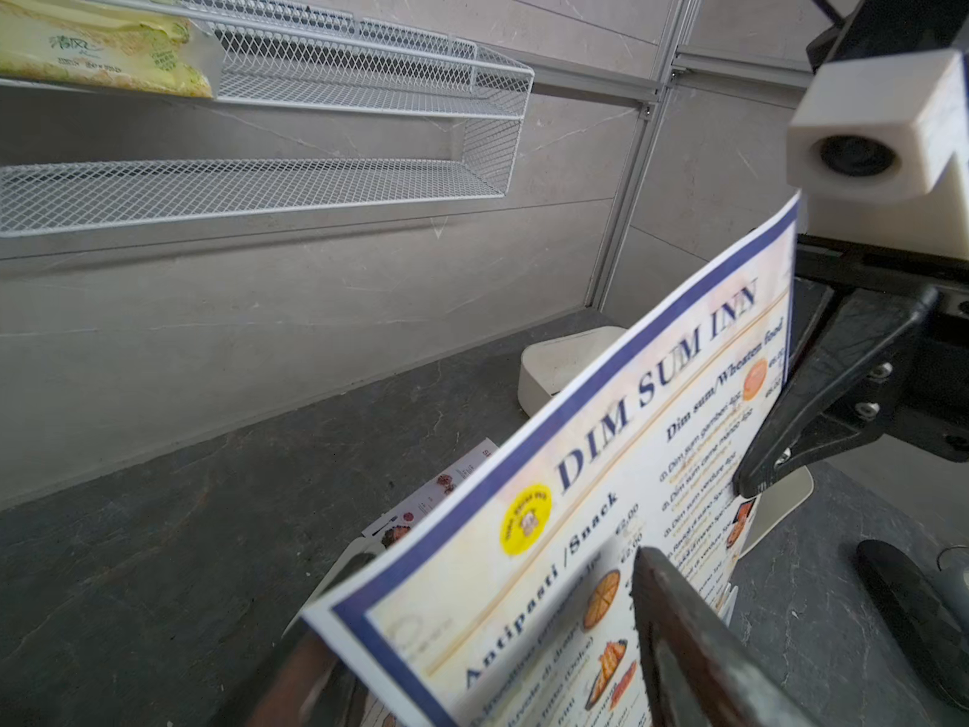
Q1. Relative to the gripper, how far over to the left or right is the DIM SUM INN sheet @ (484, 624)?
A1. Left 0.4 cm

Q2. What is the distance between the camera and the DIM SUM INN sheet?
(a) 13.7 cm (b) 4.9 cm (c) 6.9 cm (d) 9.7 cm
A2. c

